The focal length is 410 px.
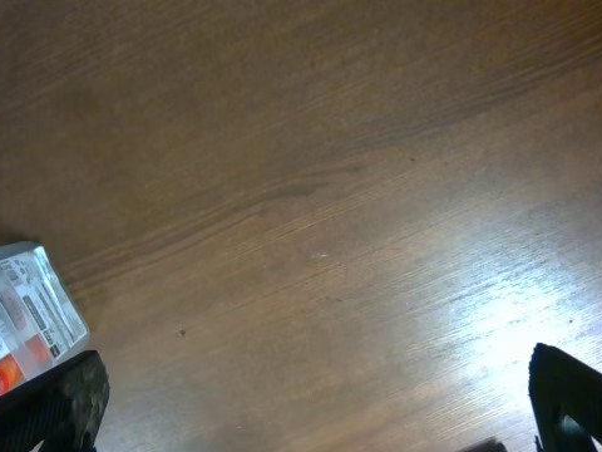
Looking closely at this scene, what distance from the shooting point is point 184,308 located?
0.391 m

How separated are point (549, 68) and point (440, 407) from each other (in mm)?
337

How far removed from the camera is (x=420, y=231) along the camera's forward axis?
37.9 centimetres

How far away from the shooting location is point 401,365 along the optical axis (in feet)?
1.322

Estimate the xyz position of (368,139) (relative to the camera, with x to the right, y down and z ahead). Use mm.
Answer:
(60, -77, 365)

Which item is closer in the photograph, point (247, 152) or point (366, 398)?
point (247, 152)

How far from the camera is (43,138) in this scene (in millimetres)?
363

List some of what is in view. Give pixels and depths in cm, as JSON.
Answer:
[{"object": "container", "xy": [24, 295], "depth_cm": 32.6}]

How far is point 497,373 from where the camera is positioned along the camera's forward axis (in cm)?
40.5

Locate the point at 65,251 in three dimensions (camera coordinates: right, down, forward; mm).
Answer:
(-221, 24, 381)

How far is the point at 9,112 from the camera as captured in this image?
14.14 inches

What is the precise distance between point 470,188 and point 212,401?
1.065 ft

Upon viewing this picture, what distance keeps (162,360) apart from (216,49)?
0.297 metres

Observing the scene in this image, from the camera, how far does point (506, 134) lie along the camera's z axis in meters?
0.364

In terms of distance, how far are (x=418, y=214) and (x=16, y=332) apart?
0.341m

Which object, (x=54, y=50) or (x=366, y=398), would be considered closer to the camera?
(x=54, y=50)

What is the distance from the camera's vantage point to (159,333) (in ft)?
1.297
